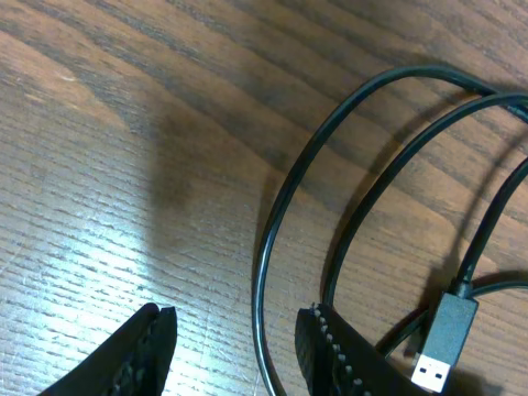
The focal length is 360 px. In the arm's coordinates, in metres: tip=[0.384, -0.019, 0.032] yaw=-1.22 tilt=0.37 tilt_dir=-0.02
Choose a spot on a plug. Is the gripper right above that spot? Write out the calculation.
Plug: at (453, 317)
Spot straight below the gripper: (220, 275)
Offset right in the picture ≈ 0.091 m
Offset up in the picture ≈ -0.017 m
Picture right, in the arm's axes = (cos(yaw), sin(yaw)) = (cos(-1.22), sin(-1.22)) = (0.344, -0.939)
Picture up, in the arm's axes = (-sin(yaw), cos(yaw)) = (0.939, 0.344)
Move = offset right × picture right + offset up × picture up = 0.091 × (0.344, -0.939) + (-0.017) × (0.939, 0.344) = (0.015, -0.091) m
Goal = tip + move = (0.384, -0.019) + (0.015, -0.091) = (0.399, -0.110) m
Distance to move = √(0.015² + (-0.091)²) = 0.092 m
Lined up (within 0.02 m)? 0.092 ≥ 0.02, so no
